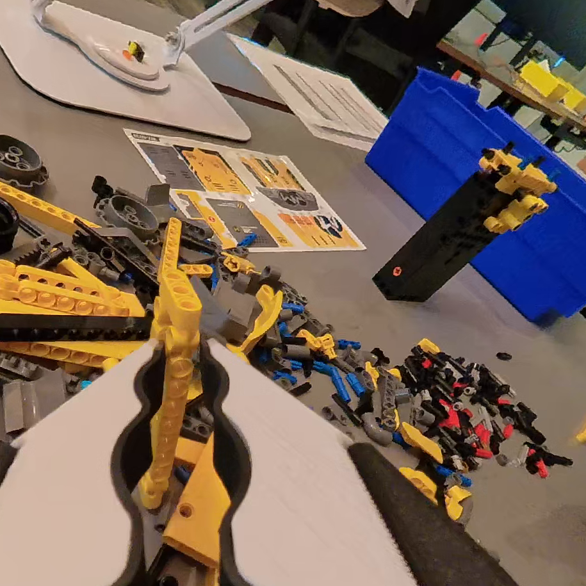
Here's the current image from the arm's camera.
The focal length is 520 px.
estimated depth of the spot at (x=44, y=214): 26.3 cm
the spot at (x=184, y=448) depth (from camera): 19.2 cm
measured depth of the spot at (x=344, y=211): 53.8 cm
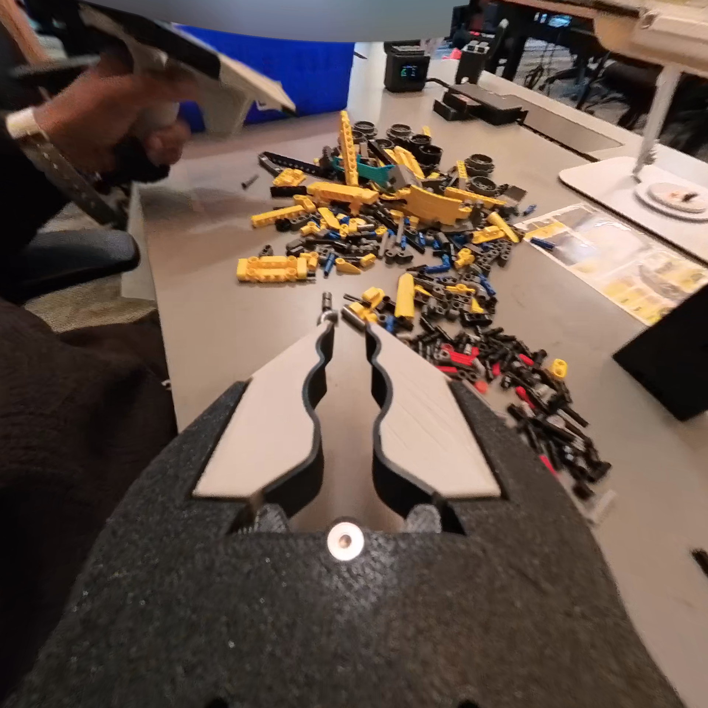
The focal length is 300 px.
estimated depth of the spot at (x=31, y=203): 26.9 cm
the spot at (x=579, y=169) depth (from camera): 40.1 cm
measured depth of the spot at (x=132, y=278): 113.6 cm
